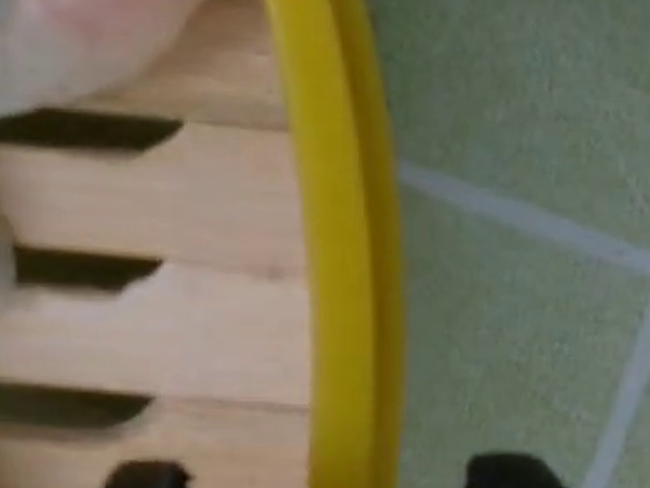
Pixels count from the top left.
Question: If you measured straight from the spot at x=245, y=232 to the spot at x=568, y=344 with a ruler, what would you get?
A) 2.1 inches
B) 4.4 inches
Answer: A

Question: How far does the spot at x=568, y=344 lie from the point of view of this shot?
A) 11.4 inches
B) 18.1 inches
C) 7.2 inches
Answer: C

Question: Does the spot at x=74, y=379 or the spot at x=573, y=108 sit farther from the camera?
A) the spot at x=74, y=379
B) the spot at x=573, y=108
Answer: B

